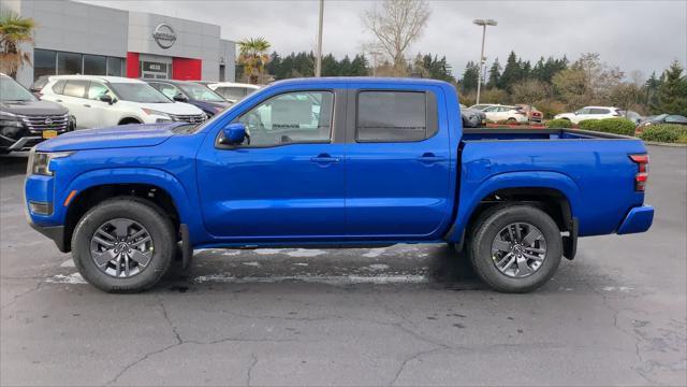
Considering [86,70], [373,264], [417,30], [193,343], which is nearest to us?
[193,343]

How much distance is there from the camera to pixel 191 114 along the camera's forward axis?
15.2m

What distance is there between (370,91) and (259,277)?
78.2 inches

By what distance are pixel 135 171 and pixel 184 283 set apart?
1.17 meters

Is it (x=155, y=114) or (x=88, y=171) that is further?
(x=155, y=114)

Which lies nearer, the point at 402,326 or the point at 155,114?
the point at 402,326

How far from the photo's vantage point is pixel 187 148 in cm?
526

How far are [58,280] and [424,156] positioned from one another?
344 centimetres

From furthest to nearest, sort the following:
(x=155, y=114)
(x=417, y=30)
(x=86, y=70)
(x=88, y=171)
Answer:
1. (x=417, y=30)
2. (x=86, y=70)
3. (x=155, y=114)
4. (x=88, y=171)

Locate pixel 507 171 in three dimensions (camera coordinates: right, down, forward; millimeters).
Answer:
(1379, -185, 5414)

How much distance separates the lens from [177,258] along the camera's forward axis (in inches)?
234

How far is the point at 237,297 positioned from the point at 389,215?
1.45m

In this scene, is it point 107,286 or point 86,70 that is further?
point 86,70

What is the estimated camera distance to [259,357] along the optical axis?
4.20 m

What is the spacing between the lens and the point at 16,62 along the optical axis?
24.7 m

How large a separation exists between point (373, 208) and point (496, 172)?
1083 mm

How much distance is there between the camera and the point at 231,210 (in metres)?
5.29

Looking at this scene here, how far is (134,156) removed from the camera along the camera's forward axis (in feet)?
17.1

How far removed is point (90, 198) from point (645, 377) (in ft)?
14.7

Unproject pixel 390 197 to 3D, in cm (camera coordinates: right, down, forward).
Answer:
(39, 3, 541)

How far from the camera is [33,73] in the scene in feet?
115

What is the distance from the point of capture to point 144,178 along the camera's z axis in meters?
5.22

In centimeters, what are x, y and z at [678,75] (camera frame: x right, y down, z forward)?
(2785, -976, 5338)
